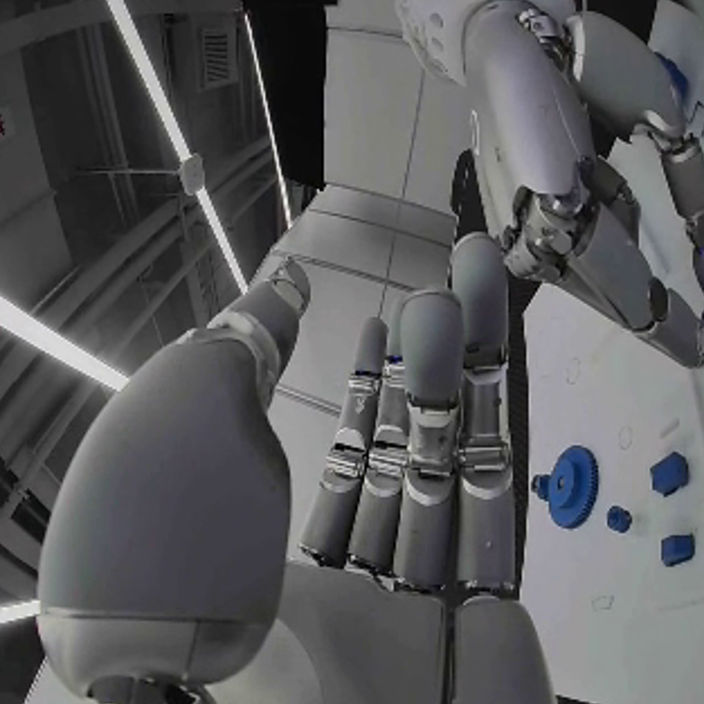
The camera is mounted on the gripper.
I'd like to know how much farther the point at x=55, y=154 is than the point at x=529, y=572 from where the camera is. Use metres. Number only.
Answer: 1.11
How far does the camera sit from the point at x=435, y=145 in metres? Number only.
Answer: 1.86
How far into the scene is the point at x=363, y=140, counting from the camera in metres? Number only.
Answer: 1.96
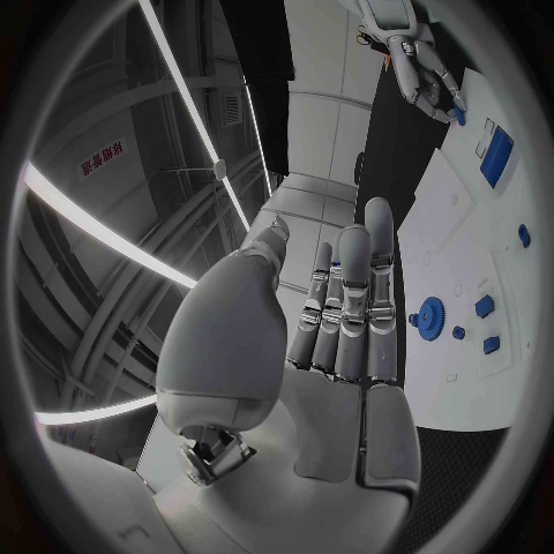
I'd like to know how much farther the point at x=311, y=218 is than the point at x=402, y=321 from where the camera is. Use metres. Number only.
Answer: 1.65
How far does the camera sit from the point at x=357, y=133 in metres? Number only.
Answer: 1.39
How far into the scene is the point at x=229, y=111, counting from the camera in metres? Number only.
Answer: 2.72
